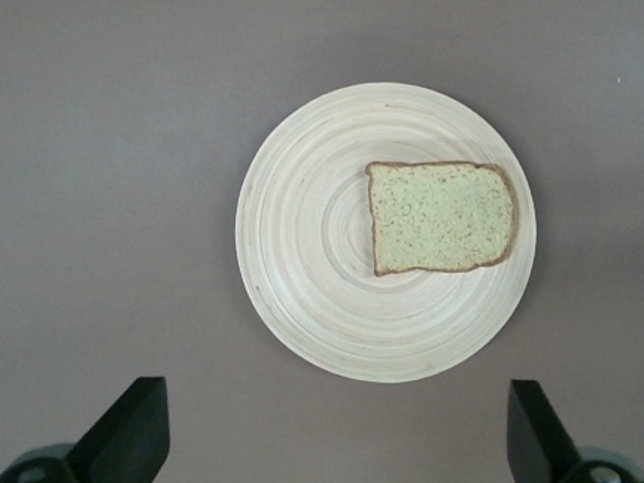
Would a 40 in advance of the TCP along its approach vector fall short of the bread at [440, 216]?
no
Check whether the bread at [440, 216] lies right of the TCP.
yes
